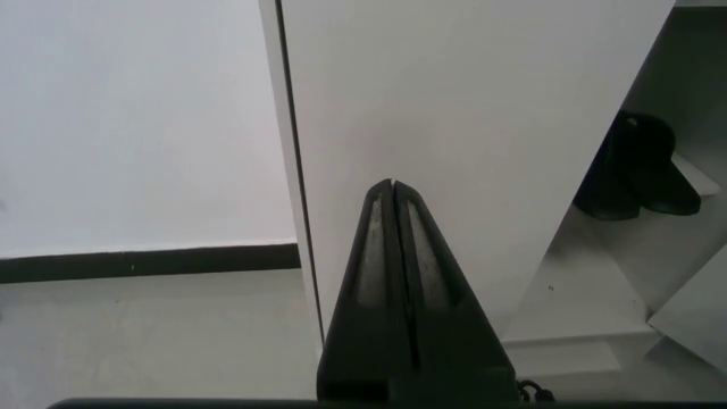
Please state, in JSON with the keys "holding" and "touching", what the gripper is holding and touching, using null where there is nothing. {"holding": null, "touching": null}
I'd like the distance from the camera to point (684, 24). 48.9 cm
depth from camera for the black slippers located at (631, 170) 43.9 cm
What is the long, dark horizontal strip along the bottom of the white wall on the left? It appears to be a skirting board.
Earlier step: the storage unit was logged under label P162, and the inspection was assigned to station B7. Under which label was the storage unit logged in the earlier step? The storage unit was logged under label P162.
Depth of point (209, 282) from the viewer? 76.9 cm
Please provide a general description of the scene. The view shows a large white panel, with a pale wall and a dark skirting strip to its left. To the right is an open, light-coloured compartment containing dark footwear. A black gripper extends into the view from the bottom centre.
